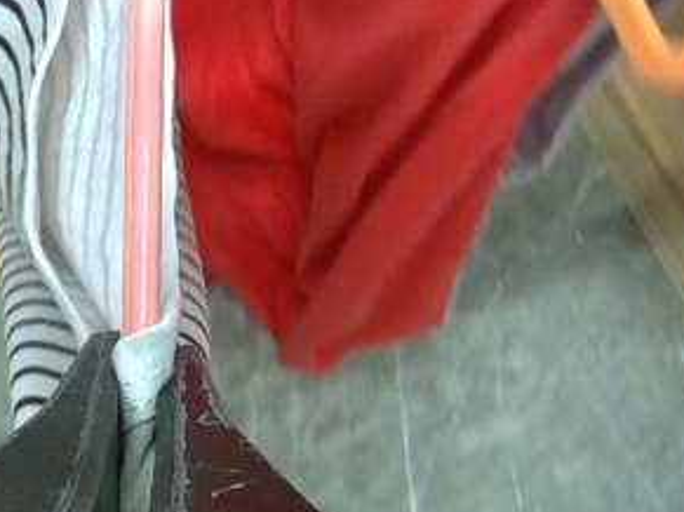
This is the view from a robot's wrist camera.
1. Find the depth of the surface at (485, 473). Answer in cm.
63.4 centimeters
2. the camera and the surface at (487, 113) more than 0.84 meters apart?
nope
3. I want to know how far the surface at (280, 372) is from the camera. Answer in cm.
60.7 centimeters
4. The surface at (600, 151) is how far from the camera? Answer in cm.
77.2 centimeters
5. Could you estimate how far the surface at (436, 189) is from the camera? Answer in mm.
402 millimeters
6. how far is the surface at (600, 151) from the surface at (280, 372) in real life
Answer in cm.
33.5 centimeters
